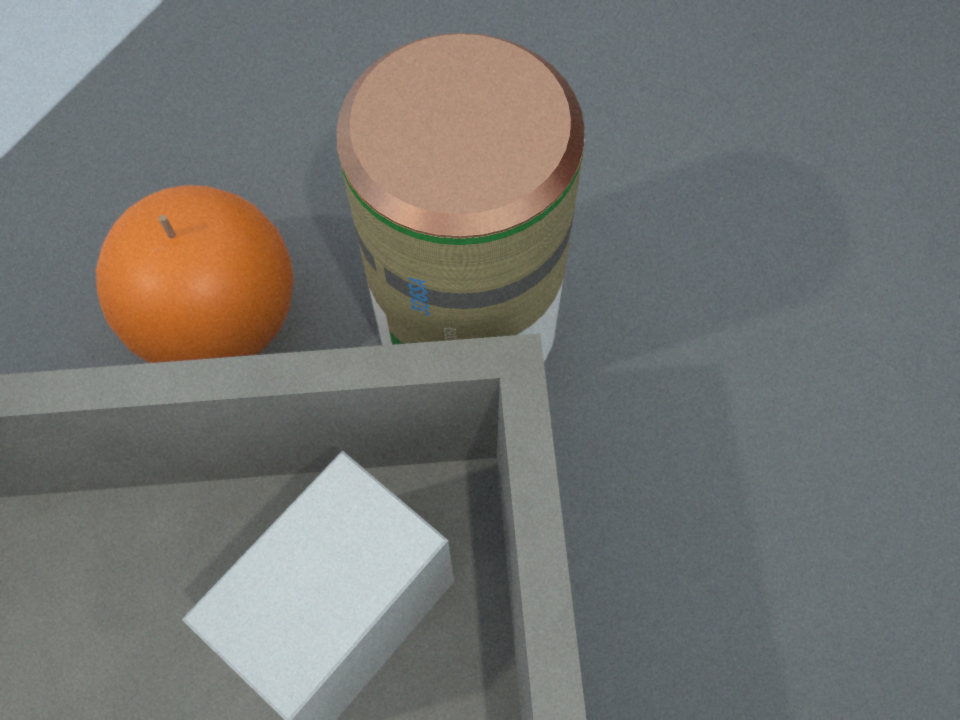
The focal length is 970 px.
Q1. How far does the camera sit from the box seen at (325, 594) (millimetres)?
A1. About 263 millimeters

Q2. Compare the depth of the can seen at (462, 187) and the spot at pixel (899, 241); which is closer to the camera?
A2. The can seen at (462, 187)

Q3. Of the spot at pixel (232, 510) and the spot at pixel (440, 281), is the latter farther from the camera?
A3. No

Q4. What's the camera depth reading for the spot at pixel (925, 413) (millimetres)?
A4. About 350 millimeters

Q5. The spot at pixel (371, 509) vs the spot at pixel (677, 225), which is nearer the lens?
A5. The spot at pixel (371, 509)

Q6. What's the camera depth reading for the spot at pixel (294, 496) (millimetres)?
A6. About 335 millimeters

